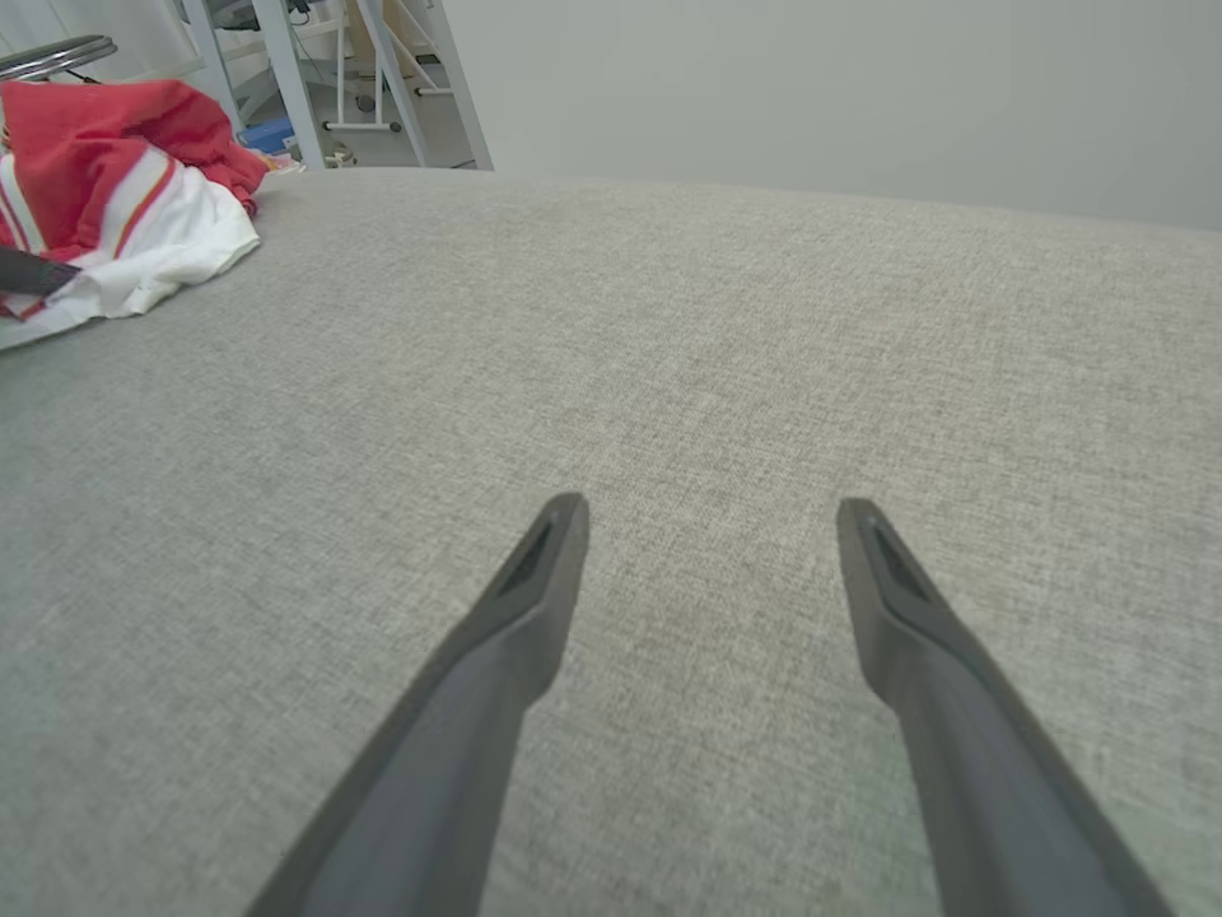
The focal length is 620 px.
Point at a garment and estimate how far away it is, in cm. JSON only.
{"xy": [122, 182], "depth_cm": 27.2}
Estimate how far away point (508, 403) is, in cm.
17.7
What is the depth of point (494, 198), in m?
0.32
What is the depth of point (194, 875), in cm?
9.8
